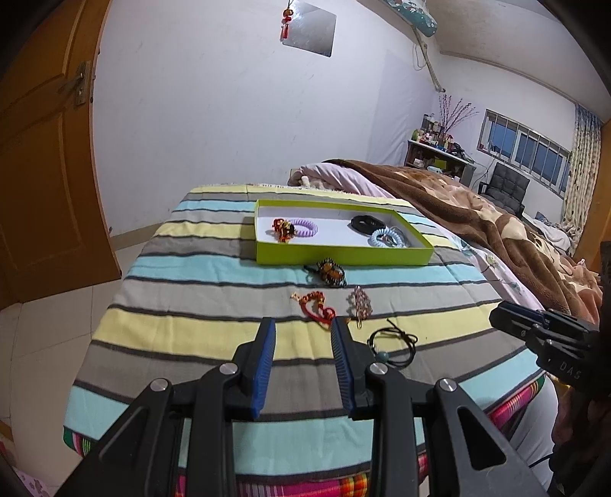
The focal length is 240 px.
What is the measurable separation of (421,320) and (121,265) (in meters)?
1.285

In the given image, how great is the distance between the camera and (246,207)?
1.453 ft

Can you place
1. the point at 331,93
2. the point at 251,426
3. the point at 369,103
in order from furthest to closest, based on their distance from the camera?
1. the point at 369,103
2. the point at 331,93
3. the point at 251,426

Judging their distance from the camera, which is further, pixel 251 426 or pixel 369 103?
pixel 369 103

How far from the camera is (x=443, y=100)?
1.891 meters

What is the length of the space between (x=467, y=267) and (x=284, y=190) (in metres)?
0.438

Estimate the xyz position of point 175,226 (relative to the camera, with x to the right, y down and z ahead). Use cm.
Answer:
(-21.0, -6.1, 35.0)

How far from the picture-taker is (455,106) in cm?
181.6

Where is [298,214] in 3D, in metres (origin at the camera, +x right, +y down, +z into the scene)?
(-0.004, -0.089, 0.426)

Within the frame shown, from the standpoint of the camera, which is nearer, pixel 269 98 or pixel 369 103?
pixel 269 98

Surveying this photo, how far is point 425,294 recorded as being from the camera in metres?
0.294

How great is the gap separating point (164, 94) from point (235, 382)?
1.356 meters

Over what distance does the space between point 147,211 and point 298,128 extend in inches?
43.16

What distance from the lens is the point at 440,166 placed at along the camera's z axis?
2110mm

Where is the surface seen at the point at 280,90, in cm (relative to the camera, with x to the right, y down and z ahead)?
(-12.8, -106.5, 116.2)

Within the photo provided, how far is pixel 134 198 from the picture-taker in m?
1.039

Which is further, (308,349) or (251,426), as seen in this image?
(308,349)

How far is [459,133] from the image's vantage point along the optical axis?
1.935m

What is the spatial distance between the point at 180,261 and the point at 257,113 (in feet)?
4.175

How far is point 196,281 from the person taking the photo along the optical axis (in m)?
0.258

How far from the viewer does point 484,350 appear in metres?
0.214

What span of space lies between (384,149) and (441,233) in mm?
1895

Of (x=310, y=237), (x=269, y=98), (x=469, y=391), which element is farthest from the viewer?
(x=269, y=98)
